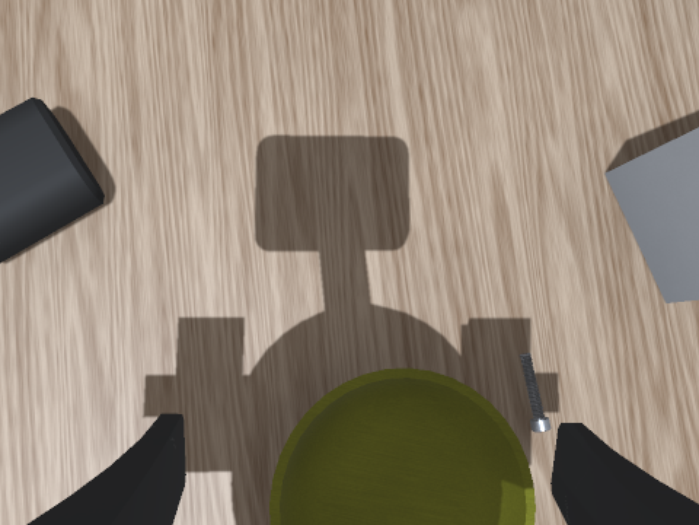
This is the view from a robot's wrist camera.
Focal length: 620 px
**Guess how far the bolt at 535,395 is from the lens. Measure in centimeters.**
approx. 21.2 cm

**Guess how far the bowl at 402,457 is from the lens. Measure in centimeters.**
approx. 20.2 cm

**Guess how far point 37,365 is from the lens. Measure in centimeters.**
approx. 19.2 cm

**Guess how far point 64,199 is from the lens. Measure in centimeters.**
approx. 17.8 cm

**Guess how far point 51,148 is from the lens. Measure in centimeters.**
approx. 17.6 cm

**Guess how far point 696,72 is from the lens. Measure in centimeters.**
approx. 24.4 cm

